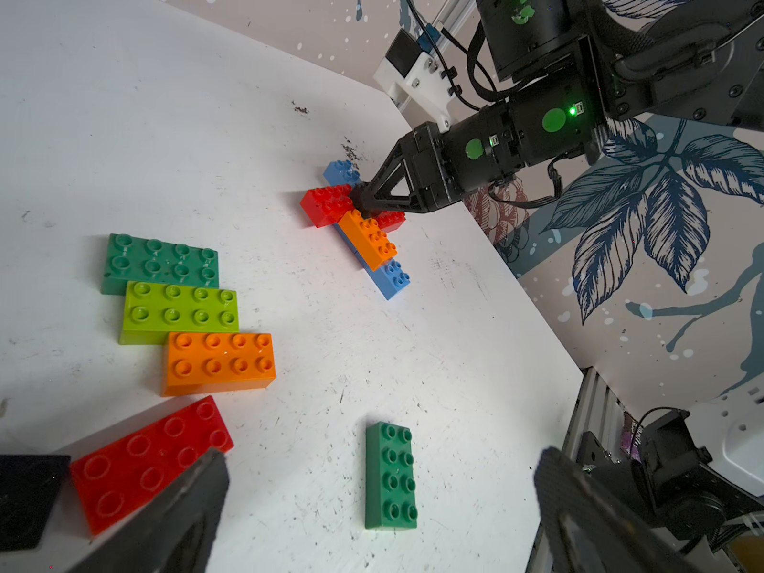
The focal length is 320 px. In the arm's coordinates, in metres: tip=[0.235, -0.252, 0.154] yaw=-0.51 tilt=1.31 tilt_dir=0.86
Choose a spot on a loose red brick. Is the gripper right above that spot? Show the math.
Loose red brick: pixel (150, 462)
Spot straight below the gripper: (227, 535)
Offset right in the picture ≈ -0.051 m
Offset up in the picture ≈ 0.021 m
Picture right, in the arm's axes = (cos(yaw), sin(yaw)) = (cos(-0.51), sin(-0.51)) = (0.873, -0.488)
Picture up, in the arm's axes = (-sin(yaw), cos(yaw)) = (0.488, 0.873)
Move = offset right × picture right + offset up × picture up = -0.051 × (0.873, -0.488) + 0.021 × (0.488, 0.873) = (-0.034, 0.043) m
New position = tip + move = (0.235, -0.252) + (-0.034, 0.043) = (0.201, -0.209) m
Distance to move = √((-0.034)² + 0.043²) = 0.055 m
Lined up (within 0.02 m)? 0.055 ≥ 0.02, so no
